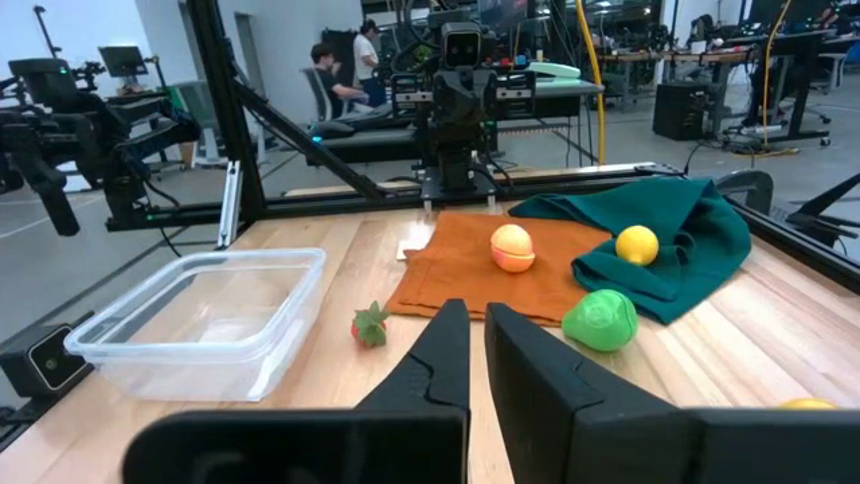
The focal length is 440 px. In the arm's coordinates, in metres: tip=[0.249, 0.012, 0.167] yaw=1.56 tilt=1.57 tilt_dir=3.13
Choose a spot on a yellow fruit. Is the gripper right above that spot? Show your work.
Yellow fruit: pixel (634, 242)
Where the gripper would land: below the picture
Offset right in the picture ≈ 0.209 m
Offset up in the picture ≈ 0.355 m
Picture right, in the arm's axes = (cos(yaw), sin(yaw)) = (cos(1.56), sin(1.56)) = (0.011, 1.000)
Picture up, in the arm's axes = (-sin(yaw), cos(yaw)) = (-1.000, 0.011)
Move = offset right × picture right + offset up × picture up = 0.209 × (0.011, 1.000) + 0.355 × (-1.000, 0.011) = (-0.353, 0.213) m
Target = tip + move = (0.249, 0.012) + (-0.353, 0.213) = (-0.104, 0.225) m
Length of the move = √((-0.353)² + 0.213²) = 0.412 m
Lined up (within 0.02 m)? 0.412 ≥ 0.02, so no
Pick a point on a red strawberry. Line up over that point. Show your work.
Red strawberry: pixel (370, 323)
Where the gripper would land: below the picture
Offset right in the picture ≈ -0.074 m
Offset up in the picture ≈ 0.248 m
Picture right, in the arm's axes = (cos(yaw), sin(yaw)) = (cos(1.56), sin(1.56)) = (0.011, 1.000)
Picture up, in the arm's axes = (-sin(yaw), cos(yaw)) = (-1.000, 0.011)
Move = offset right × picture right + offset up × picture up = -0.074 × (0.011, 1.000) + 0.248 × (-1.000, 0.011) = (-0.249, -0.071) m
Target = tip + move = (0.249, 0.012) + (-0.249, -0.071) = (0.000, -0.059) m
Length of the move = √((-0.249)² + (-0.071)²) = 0.259 m
Lined up to begin with (within 0.02 m)? 0.259 ≥ 0.02, so no
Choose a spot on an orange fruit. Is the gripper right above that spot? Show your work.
Orange fruit: pixel (511, 249)
Where the gripper would land: below the picture
Offset right in the picture ≈ 0.075 m
Offset up in the picture ≈ 0.369 m
Picture right, in the arm's axes = (cos(yaw), sin(yaw)) = (cos(1.56), sin(1.56)) = (0.011, 1.000)
Picture up, in the arm's axes = (-sin(yaw), cos(yaw)) = (-1.000, 0.011)
Move = offset right × picture right + offset up × picture up = 0.075 × (0.011, 1.000) + 0.369 × (-1.000, 0.011) = (-0.368, 0.079) m
Target = tip + move = (0.249, 0.012) + (-0.368, 0.079) = (-0.119, 0.091) m
Length of the move = √((-0.368)² + 0.079²) = 0.376 m
Lined up (within 0.02 m)? 0.376 ≥ 0.02, so no
